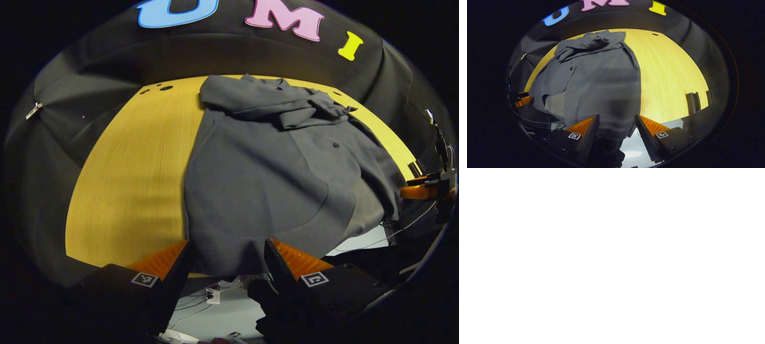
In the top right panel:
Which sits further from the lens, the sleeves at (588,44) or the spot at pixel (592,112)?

the sleeves at (588,44)

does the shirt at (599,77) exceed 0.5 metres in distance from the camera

no

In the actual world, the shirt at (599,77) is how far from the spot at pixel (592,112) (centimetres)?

10.7 centimetres

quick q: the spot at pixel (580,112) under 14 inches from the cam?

yes

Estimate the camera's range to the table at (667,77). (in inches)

7.4 inches

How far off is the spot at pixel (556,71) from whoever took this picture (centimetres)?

24.1 centimetres

